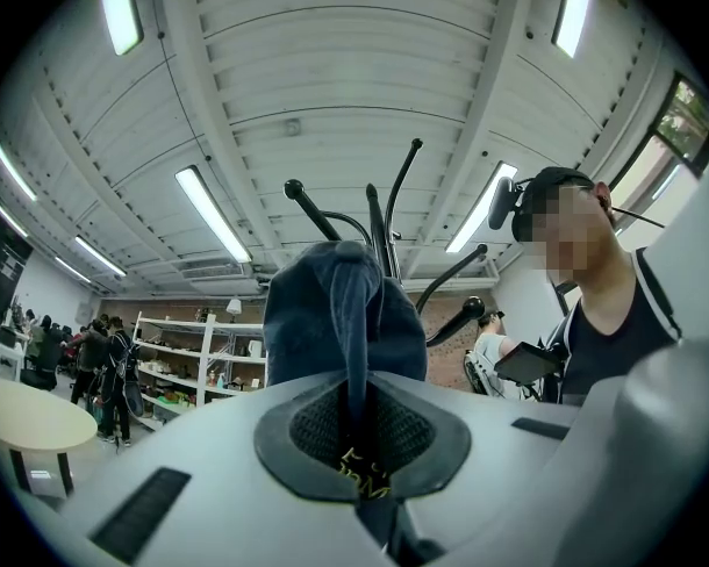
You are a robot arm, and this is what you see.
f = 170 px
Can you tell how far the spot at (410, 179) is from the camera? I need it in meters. 1.505 m
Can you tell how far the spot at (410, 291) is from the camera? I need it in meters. 2.915 m
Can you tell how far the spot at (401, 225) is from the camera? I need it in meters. 2.071 m
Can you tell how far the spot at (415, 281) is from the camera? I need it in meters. 2.658 m
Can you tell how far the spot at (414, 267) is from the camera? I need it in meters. 2.570 m
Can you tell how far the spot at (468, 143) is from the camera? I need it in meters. 1.005 m
